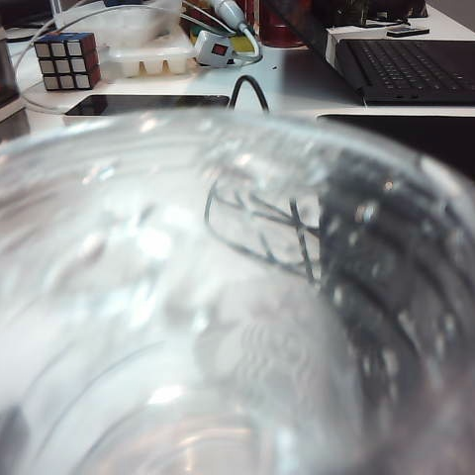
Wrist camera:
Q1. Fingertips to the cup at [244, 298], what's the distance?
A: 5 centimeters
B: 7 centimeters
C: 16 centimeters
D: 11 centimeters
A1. C

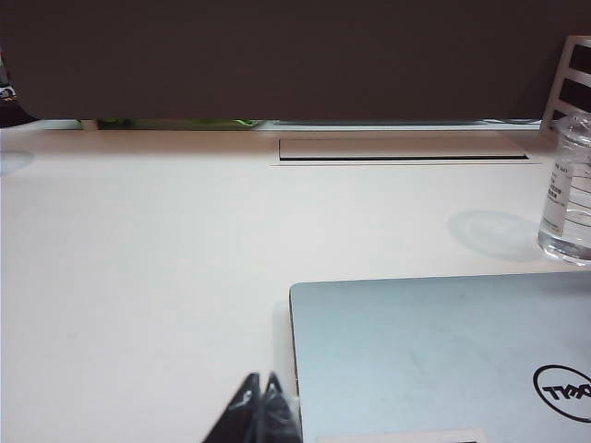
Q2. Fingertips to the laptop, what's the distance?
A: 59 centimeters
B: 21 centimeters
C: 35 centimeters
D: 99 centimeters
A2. B

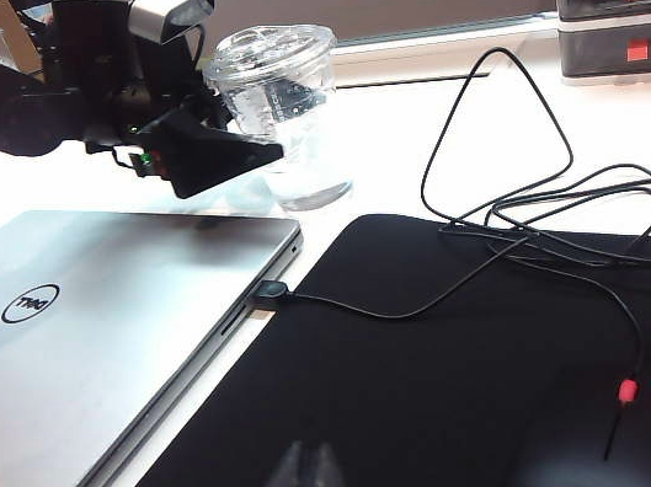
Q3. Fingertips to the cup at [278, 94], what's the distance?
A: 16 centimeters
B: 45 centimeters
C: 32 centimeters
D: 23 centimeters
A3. C

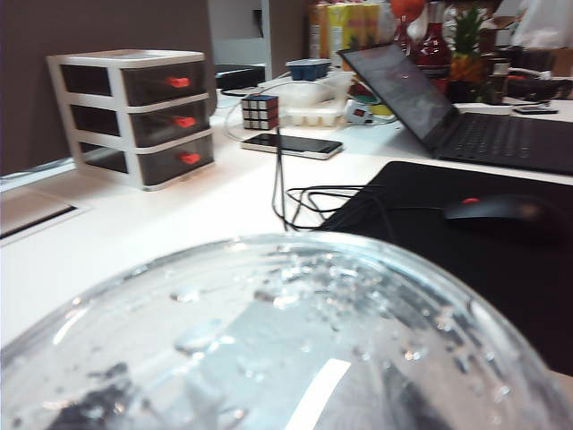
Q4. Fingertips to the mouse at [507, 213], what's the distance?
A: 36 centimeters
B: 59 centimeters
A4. A

